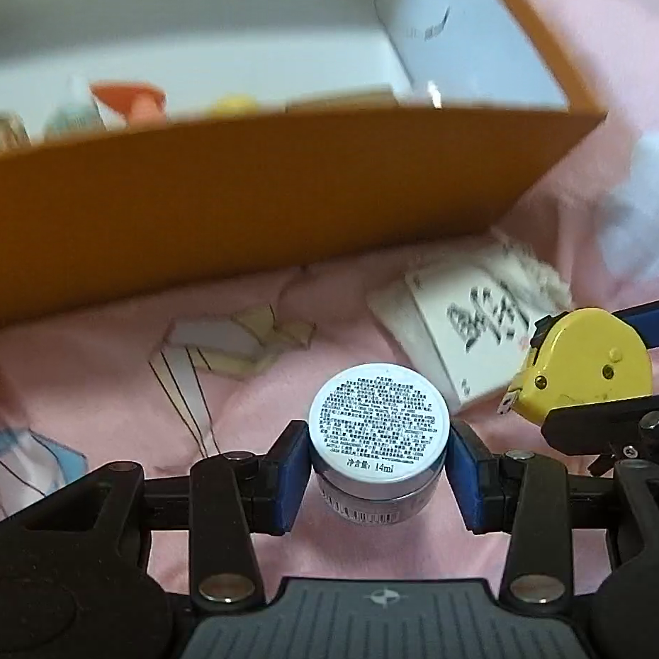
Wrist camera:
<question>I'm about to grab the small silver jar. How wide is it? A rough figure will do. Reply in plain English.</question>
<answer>Best guess: 3 cm.</answer>
